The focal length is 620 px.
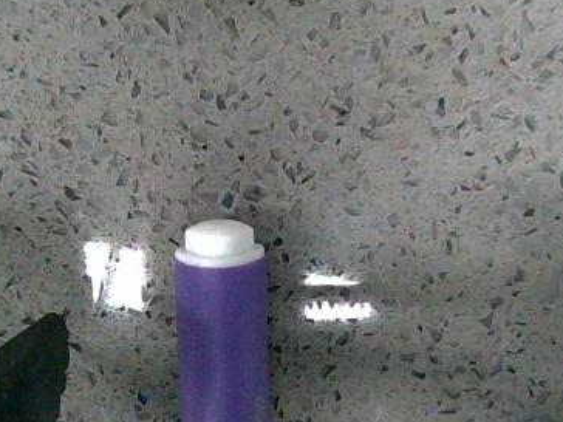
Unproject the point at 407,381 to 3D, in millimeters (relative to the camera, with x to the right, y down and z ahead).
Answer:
(25, 33, 121)

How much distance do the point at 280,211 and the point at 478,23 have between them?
50 mm

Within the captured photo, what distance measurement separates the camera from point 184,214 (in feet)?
0.372

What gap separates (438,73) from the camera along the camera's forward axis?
0.115 m

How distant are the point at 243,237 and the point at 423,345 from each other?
44 millimetres

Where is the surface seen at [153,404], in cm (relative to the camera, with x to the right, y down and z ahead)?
(-2.4, 3.7, 11.7)

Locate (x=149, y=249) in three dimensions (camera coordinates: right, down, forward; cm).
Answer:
(-2.4, 0.7, 11.4)

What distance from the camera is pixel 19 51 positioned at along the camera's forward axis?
0.107m

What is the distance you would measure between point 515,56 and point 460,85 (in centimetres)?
1.2

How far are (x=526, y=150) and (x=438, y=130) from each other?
0.058 feet

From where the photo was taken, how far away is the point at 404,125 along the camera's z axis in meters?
0.116

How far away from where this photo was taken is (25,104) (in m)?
0.109

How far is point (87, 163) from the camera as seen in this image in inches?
4.37

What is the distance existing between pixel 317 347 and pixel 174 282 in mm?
30

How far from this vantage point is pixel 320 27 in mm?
112

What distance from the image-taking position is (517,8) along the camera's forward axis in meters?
0.114

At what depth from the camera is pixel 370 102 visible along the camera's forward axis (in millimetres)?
115

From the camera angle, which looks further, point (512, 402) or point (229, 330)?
point (512, 402)

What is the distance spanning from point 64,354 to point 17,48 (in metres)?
0.055
